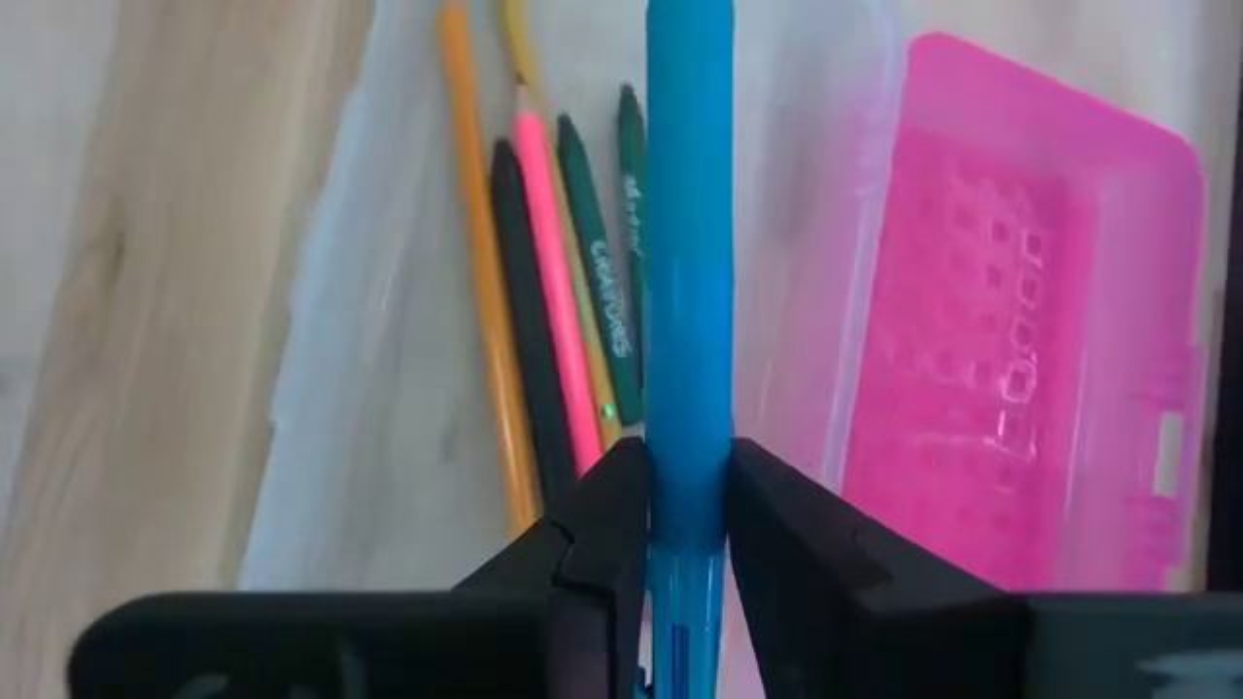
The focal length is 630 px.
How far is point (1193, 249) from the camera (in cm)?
21.5
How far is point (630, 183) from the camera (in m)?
0.18
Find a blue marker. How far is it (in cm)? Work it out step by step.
Pixel: (690, 253)
Endpoints: (645, 349), (733, 349)
Apparent size = 733 - 645 = 88 px
Actual size ≈ 1.3 cm
Distance = focal length × actual size / apparent size = 630 × 1.3 / 88 = 9.3 cm
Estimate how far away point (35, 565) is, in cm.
14.2
